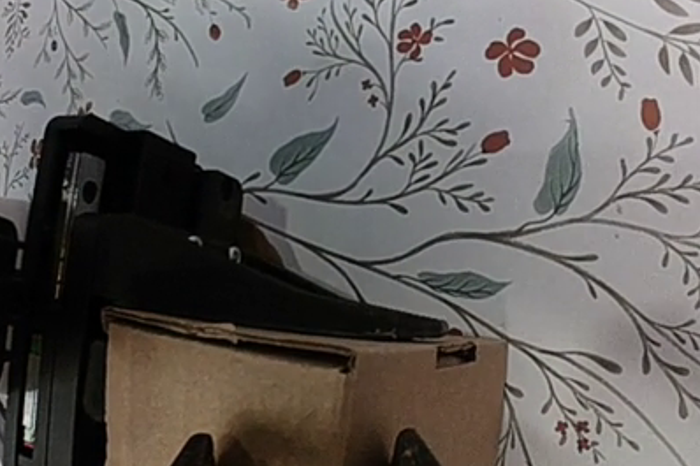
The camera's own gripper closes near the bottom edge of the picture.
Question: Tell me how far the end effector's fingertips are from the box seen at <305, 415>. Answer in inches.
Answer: 0.5

